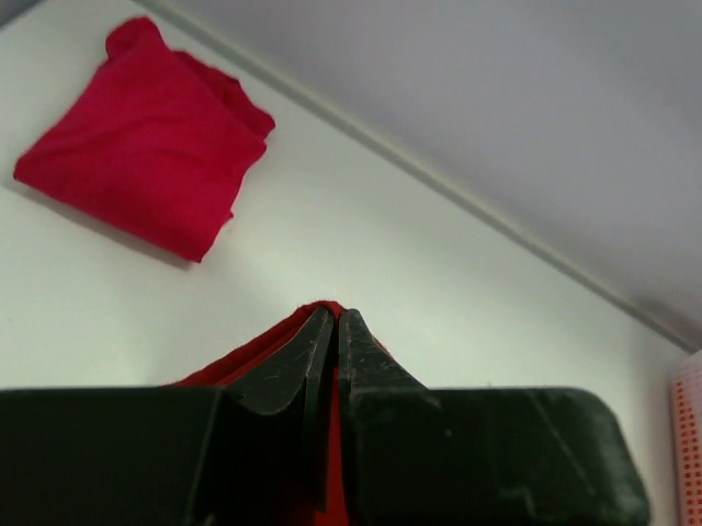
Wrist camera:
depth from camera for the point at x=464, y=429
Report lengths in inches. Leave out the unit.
1.2
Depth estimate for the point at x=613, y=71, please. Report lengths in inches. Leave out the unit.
16.3
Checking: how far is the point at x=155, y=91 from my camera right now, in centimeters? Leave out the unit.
34.3
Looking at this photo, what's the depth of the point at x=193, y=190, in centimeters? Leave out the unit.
35.1
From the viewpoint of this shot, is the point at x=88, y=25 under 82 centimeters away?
yes
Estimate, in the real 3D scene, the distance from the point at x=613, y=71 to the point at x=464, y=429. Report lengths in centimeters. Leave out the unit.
49.9
